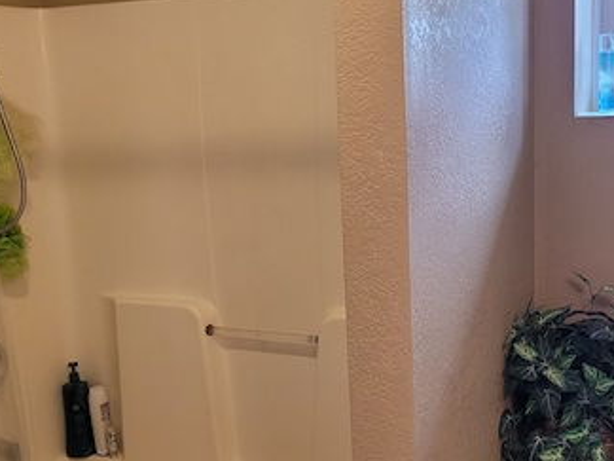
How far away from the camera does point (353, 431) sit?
5.24ft

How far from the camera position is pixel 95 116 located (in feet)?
8.84

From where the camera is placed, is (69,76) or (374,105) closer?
(374,105)

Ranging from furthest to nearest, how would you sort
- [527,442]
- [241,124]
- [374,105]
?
1. [241,124]
2. [527,442]
3. [374,105]

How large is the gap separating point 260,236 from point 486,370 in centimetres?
81

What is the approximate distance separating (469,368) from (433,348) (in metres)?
0.24

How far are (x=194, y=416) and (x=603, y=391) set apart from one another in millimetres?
1193

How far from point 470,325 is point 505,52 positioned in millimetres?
605

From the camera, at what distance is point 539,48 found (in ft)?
7.10

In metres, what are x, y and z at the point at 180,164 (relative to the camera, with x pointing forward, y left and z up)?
(2.58, 0.34, 0.18)

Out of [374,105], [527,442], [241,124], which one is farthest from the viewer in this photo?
[241,124]

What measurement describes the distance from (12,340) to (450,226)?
1197mm

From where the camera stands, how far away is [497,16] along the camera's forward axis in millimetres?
1905

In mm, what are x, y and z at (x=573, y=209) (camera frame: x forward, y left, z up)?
(2179, -643, 51)

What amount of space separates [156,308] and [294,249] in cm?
47

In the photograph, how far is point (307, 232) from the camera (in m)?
2.42

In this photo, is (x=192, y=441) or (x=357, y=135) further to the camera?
(x=192, y=441)

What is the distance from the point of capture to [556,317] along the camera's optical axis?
2018 mm

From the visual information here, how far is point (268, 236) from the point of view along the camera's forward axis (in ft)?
8.11

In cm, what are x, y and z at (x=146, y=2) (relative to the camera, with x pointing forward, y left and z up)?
(256, 43, 61)

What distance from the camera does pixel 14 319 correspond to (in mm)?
2663

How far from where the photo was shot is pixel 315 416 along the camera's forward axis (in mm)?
2404

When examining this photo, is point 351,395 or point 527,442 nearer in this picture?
point 351,395
